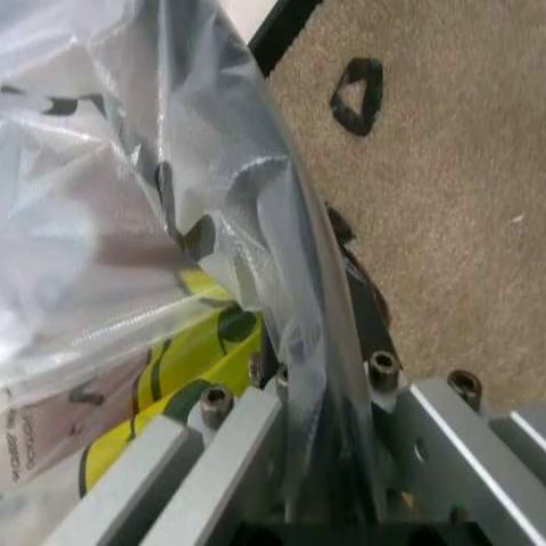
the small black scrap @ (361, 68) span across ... 0.056 meters
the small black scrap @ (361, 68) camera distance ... 0.423 meters
